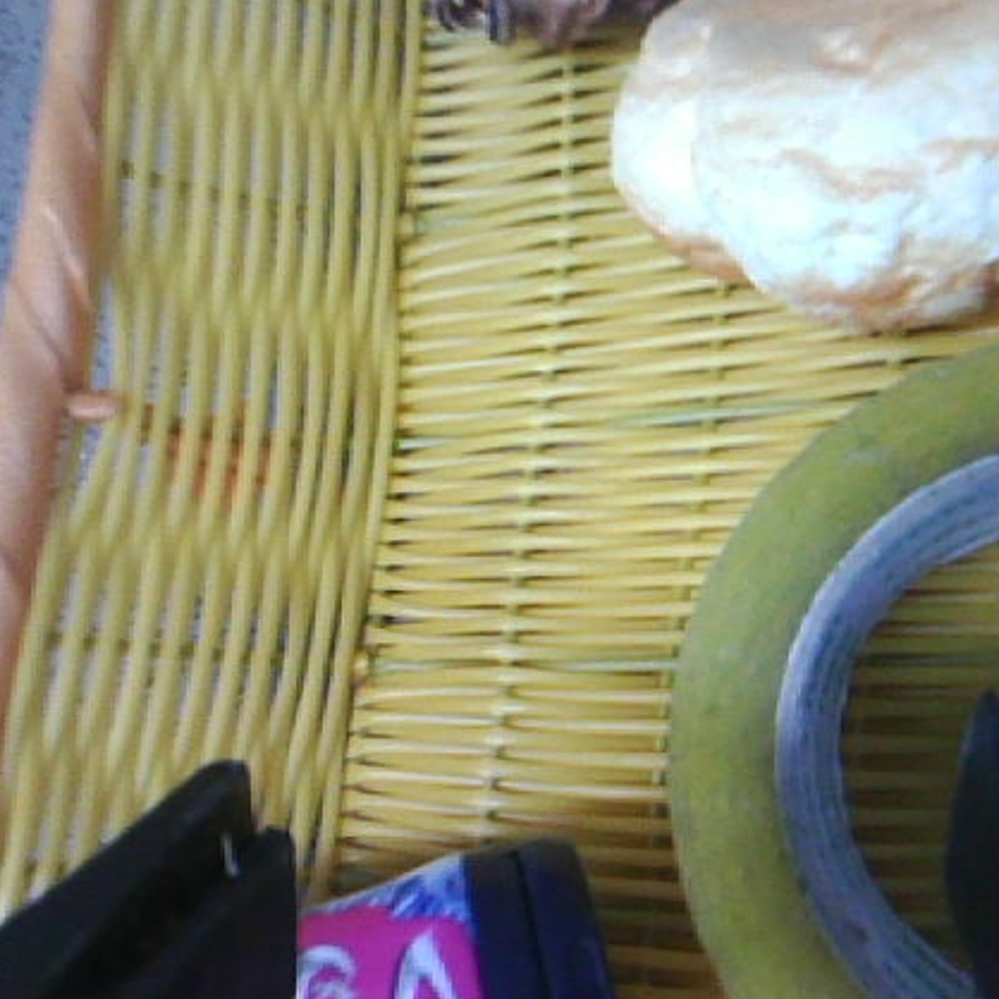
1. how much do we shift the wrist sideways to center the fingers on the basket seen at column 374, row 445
4.8 centimeters to the left
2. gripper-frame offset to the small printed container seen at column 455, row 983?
2.1 centimeters to the left, 4.7 centimeters down, 3.2 centimeters forward
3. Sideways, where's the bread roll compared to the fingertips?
3.7 centimeters to the right
